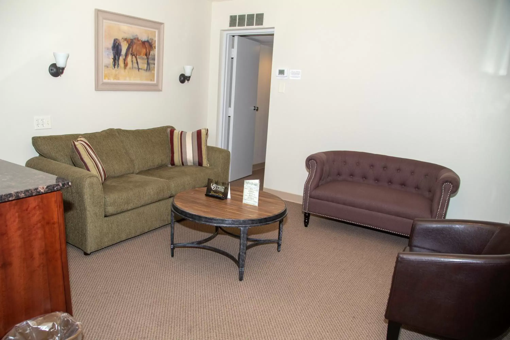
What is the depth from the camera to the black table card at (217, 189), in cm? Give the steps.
Opposite edges: (206, 187), (228, 191)
Real span across the line of sight: about 18.8 cm
Span in pixels = sqrt((228 - 206)^2 + (191 - 187)^2) = 22 px
Focal length: about 380 px
Depth = focal length * real span / span in pixels = 380 * 18.8 / 22 = 324.7 cm
